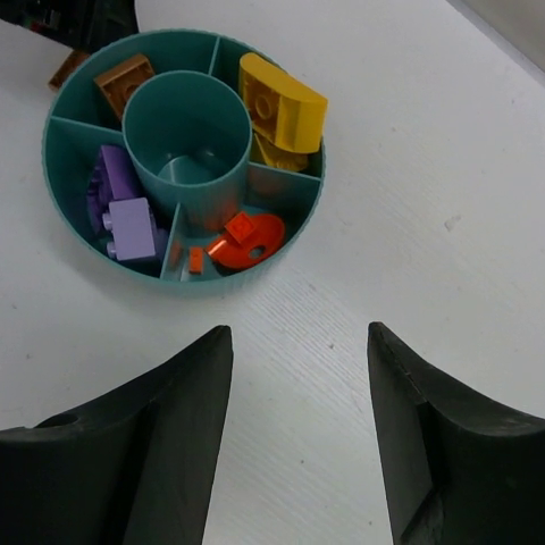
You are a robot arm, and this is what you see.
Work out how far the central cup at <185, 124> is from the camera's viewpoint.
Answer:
26.6 cm
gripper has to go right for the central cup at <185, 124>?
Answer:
no
